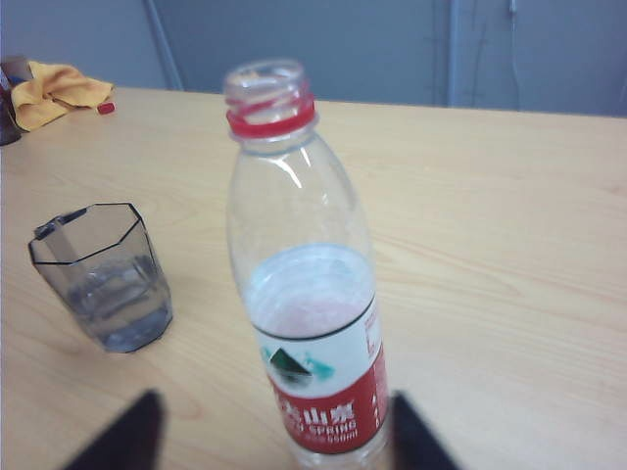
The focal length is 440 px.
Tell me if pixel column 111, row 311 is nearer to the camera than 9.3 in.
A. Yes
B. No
B
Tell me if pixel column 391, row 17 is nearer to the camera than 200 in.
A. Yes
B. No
A
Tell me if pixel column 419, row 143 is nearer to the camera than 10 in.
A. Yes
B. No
B
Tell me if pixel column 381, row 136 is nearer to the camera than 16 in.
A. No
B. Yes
A
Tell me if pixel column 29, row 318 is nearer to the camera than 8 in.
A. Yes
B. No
B
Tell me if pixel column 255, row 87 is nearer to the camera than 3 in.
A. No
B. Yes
A
